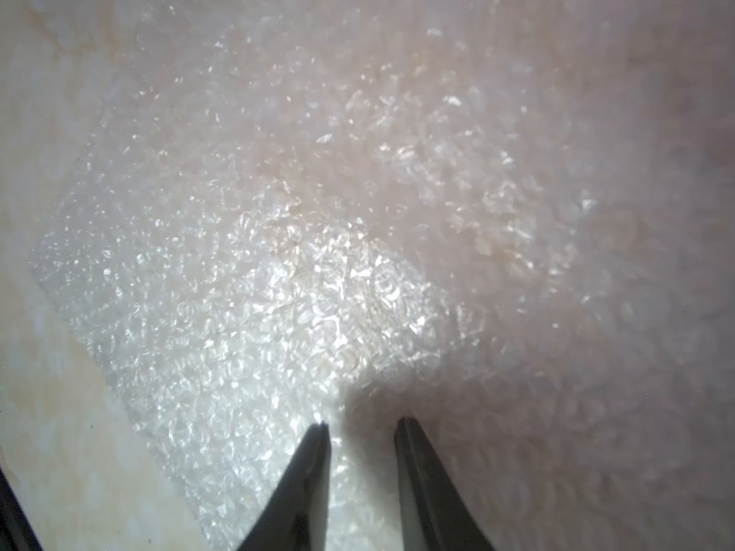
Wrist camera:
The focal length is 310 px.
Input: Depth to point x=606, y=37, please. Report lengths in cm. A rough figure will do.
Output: 8 centimetres from the camera.
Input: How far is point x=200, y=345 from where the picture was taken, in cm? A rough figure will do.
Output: 13 centimetres from the camera.
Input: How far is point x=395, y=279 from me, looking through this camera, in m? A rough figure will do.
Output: Close to 0.10 metres.
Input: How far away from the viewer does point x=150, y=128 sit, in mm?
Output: About 139 millimetres.
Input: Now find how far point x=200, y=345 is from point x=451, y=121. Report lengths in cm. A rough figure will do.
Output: My estimate is 13 centimetres.
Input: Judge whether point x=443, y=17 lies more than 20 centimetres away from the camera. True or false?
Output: false
